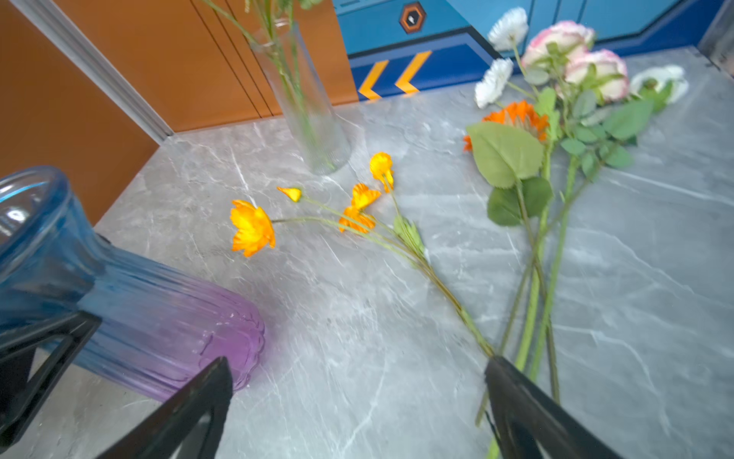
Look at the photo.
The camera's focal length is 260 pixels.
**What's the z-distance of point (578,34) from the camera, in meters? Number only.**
0.353

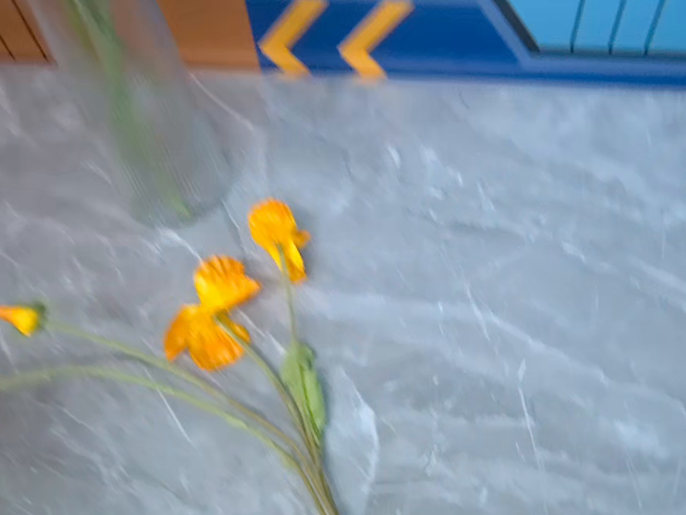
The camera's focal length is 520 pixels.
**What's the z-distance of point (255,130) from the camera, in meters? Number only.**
0.506

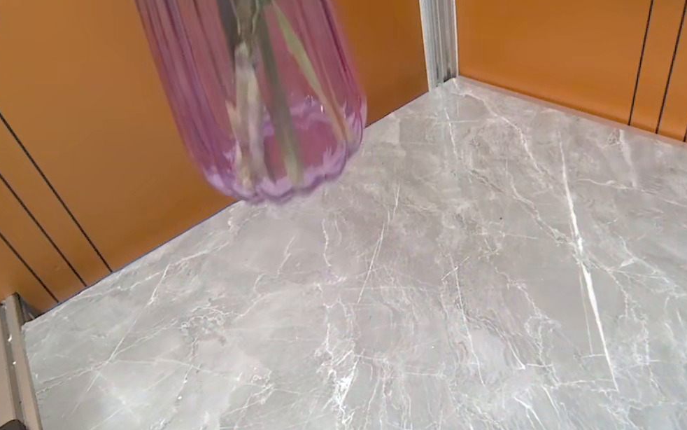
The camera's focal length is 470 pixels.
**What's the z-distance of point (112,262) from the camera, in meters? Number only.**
0.677

